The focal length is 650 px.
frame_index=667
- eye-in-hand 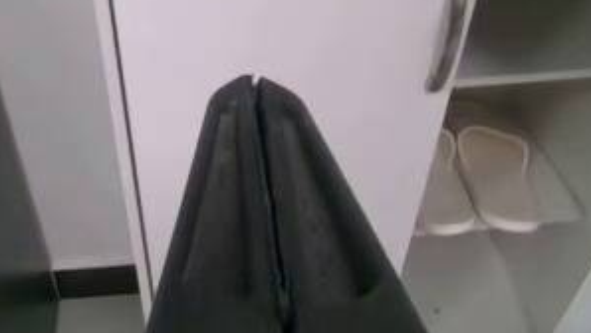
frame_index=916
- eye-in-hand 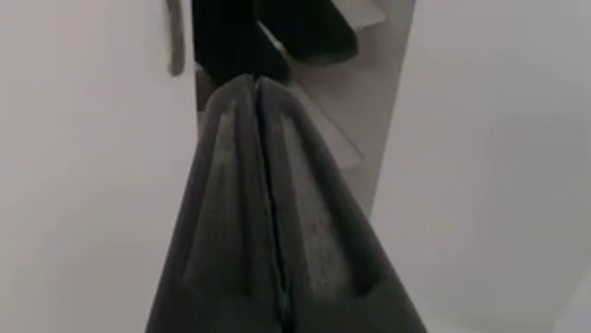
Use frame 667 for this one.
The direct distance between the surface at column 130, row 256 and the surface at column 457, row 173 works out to 52cm.
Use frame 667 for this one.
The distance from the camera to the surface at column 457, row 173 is 79cm.
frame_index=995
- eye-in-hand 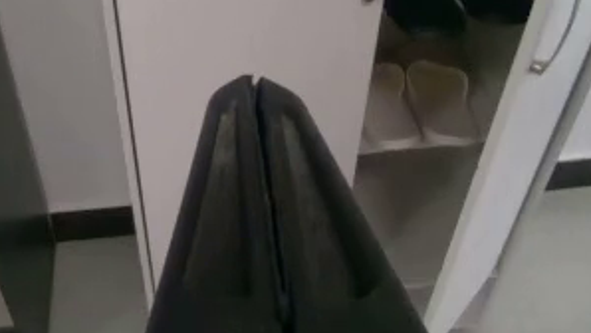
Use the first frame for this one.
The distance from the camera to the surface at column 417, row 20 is 47cm.
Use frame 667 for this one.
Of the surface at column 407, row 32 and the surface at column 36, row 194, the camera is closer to the surface at column 407, row 32.
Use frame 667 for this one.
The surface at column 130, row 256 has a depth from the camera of 101cm.
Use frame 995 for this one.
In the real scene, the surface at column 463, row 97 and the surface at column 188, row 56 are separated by 43cm, point to point.
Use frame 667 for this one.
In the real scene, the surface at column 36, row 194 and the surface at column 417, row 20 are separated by 64cm, point to point.
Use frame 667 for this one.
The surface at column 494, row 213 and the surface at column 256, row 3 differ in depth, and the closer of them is the surface at column 256, row 3.
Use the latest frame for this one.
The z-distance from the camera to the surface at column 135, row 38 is 59cm.
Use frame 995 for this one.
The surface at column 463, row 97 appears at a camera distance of 90cm.
